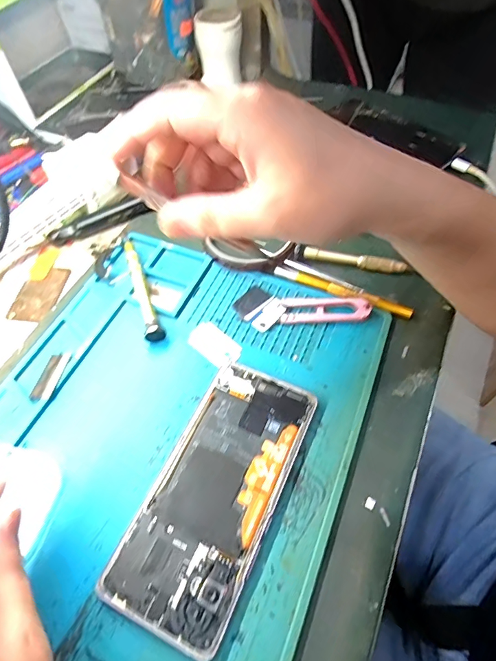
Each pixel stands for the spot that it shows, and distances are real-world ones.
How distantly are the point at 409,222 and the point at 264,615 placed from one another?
0.719 feet

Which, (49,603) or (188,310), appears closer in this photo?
(49,603)

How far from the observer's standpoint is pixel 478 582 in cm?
38.2

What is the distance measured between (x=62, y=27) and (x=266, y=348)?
1.877 feet

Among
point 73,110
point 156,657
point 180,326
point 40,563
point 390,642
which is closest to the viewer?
point 156,657

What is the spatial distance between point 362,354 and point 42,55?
0.63 metres

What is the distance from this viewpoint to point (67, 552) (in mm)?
232

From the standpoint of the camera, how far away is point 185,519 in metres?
0.24

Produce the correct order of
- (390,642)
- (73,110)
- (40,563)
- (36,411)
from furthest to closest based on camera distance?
1. (73,110)
2. (390,642)
3. (36,411)
4. (40,563)

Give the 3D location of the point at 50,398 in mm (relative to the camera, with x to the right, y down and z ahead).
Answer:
(-141, 49, 287)

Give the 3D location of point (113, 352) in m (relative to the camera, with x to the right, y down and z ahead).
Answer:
(-0.104, 0.017, 0.310)

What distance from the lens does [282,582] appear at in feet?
0.73

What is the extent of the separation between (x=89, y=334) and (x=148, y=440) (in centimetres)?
10.4

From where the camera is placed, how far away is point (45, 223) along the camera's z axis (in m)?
0.36

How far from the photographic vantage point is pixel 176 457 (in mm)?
257

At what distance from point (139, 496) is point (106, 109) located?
1.501 ft

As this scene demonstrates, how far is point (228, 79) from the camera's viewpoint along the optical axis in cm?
50.7

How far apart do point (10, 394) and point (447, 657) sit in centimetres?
42.2

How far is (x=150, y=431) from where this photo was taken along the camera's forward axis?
27.4 centimetres

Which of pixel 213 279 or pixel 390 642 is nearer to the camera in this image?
pixel 213 279

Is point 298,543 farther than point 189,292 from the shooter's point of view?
No

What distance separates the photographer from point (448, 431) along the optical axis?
0.52 meters

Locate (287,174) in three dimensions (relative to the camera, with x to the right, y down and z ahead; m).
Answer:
(0.018, -0.071, 0.184)
